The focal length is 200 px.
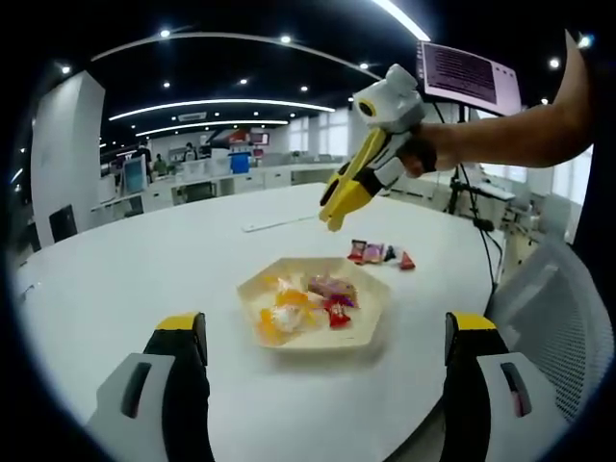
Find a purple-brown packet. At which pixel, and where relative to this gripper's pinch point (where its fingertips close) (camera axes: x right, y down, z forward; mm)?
(332, 286), offset (22, 38, 190)

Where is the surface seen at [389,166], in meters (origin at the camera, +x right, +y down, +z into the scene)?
(0.078, -0.071, 0.212)

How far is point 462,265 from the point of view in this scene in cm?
38.7

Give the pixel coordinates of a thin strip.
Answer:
(272, 223)

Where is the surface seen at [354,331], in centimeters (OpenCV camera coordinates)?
(4.5, 13.2, 24.1)

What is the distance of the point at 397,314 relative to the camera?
0.271 metres

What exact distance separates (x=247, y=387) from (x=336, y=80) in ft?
16.561

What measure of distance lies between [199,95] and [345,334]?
5.660 metres

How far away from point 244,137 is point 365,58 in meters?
4.231

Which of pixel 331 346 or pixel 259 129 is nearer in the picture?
pixel 331 346

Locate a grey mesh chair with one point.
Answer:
[553, 308]

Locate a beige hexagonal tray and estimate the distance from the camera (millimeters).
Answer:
[364, 326], 248 millimeters

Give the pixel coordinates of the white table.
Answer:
(144, 260)

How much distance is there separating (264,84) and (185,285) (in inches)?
198.21

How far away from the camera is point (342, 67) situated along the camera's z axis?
3.140 meters

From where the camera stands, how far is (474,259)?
1.336ft

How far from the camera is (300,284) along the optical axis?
1.109 ft

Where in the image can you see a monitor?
(469, 75)

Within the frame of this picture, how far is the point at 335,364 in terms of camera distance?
19.7 cm

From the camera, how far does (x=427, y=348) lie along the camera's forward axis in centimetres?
20.3

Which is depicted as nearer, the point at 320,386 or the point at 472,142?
the point at 320,386

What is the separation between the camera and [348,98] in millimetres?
4578

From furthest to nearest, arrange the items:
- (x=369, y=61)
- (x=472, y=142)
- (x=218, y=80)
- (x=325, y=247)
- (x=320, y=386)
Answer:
(x=218, y=80), (x=369, y=61), (x=325, y=247), (x=472, y=142), (x=320, y=386)
